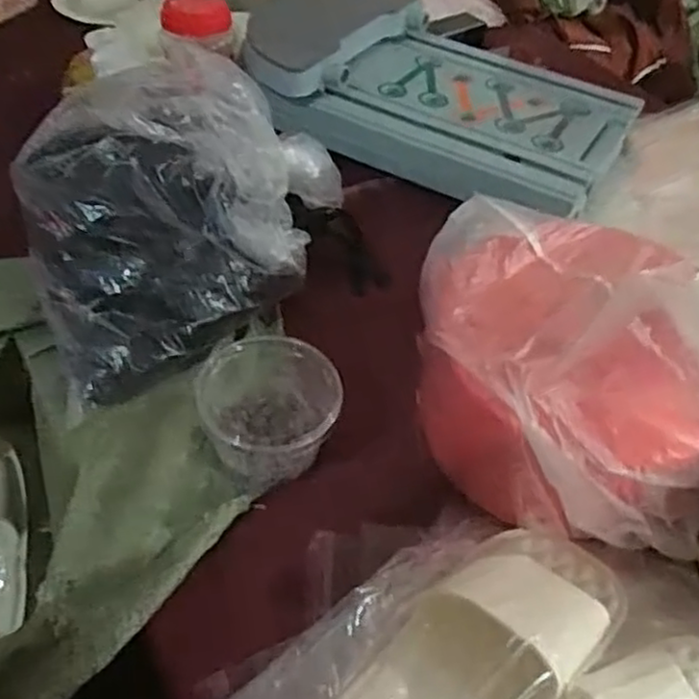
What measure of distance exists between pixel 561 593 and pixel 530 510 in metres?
0.077

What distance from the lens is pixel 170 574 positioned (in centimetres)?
51.7

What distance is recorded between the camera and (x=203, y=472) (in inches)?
23.63

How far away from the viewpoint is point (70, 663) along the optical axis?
0.493m

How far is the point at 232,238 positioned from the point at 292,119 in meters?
0.280

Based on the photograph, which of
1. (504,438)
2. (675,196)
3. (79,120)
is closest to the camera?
(504,438)

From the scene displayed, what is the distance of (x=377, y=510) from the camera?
1.968 feet

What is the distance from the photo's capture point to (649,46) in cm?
177.0

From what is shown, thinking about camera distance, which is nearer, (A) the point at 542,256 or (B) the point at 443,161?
(A) the point at 542,256

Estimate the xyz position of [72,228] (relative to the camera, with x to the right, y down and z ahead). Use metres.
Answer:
(-0.238, -0.104, 0.620)

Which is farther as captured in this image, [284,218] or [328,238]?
[328,238]

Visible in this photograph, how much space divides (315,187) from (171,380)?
0.249 metres

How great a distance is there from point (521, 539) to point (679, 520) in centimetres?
11.7

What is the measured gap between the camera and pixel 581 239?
25.87 inches

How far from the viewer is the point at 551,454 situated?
1.648 ft

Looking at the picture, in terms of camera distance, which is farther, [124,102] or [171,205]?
[171,205]

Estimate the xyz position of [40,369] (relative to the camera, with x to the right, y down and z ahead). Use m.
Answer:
(-0.276, 0.018, 0.646)

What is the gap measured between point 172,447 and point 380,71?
0.590m

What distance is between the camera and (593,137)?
87.4cm

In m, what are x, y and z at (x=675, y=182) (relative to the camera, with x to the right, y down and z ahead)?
(0.398, -0.204, 0.884)

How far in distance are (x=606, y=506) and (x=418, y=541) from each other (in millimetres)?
144

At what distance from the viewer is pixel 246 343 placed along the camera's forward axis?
1.975 feet

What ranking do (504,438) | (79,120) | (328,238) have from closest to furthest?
(504,438) → (79,120) → (328,238)
